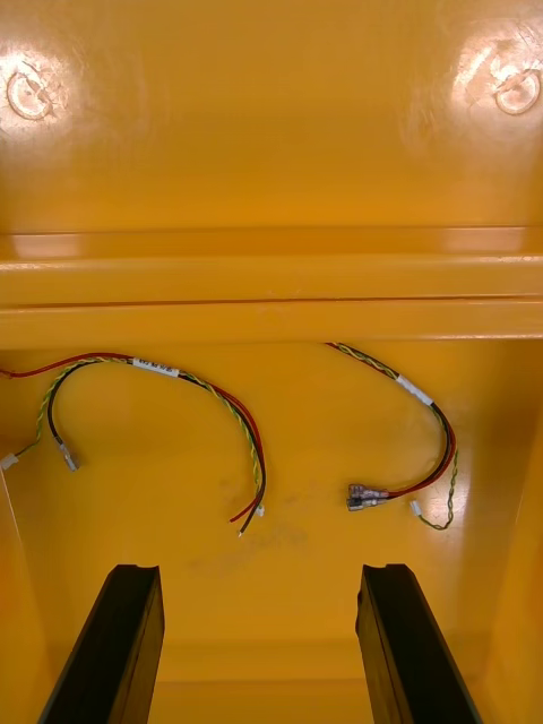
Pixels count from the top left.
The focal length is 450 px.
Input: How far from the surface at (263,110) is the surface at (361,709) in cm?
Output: 37.0 centimeters
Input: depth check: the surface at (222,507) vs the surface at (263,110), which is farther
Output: the surface at (222,507)
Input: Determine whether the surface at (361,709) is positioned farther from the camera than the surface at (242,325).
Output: yes
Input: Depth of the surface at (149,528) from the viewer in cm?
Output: 26.4 centimeters
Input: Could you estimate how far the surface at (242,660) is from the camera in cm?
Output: 30.4 centimeters
